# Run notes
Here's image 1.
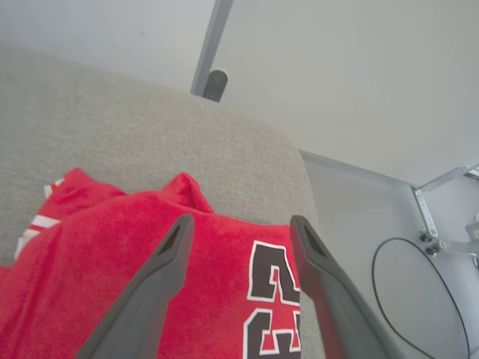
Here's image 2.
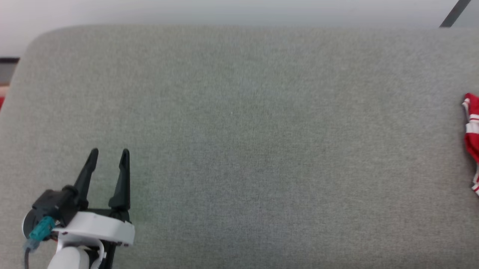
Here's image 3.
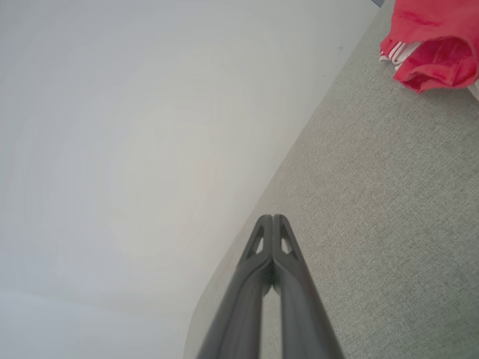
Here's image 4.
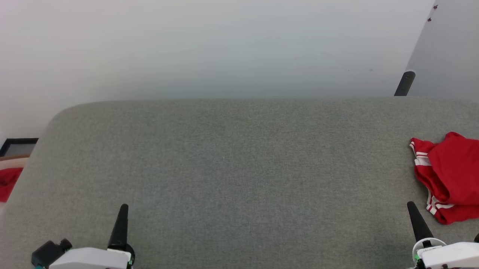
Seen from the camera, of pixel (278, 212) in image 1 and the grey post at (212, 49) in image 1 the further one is the grey post at (212, 49) in image 1.
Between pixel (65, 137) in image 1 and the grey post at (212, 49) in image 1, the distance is 31.0 cm.
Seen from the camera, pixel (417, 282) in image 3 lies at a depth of 13.0 cm.
